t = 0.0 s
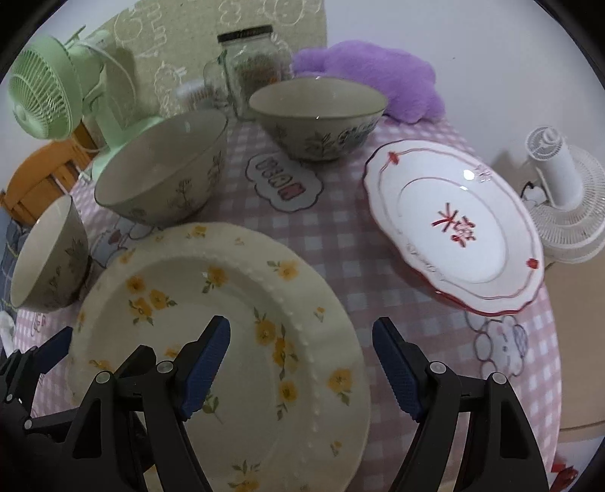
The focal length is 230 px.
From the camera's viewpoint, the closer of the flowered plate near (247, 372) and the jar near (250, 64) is the flowered plate.
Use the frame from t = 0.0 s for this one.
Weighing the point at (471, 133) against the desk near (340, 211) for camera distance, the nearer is the desk near (340, 211).
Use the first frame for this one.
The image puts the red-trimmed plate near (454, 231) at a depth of 162 mm.
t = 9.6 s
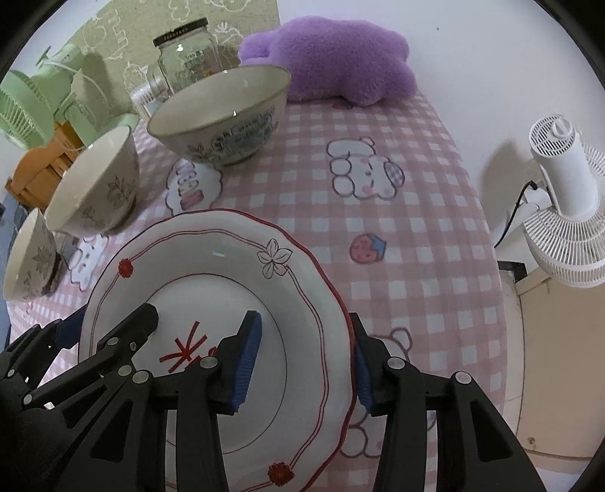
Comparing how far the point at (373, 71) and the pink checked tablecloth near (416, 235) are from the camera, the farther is the point at (373, 71).
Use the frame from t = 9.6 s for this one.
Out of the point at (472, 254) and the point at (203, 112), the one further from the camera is the point at (203, 112).
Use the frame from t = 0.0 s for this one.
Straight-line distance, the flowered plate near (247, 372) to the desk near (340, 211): 136 mm.
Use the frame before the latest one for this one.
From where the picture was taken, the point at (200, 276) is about 137 mm away.
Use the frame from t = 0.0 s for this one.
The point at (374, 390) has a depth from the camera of 116 mm.
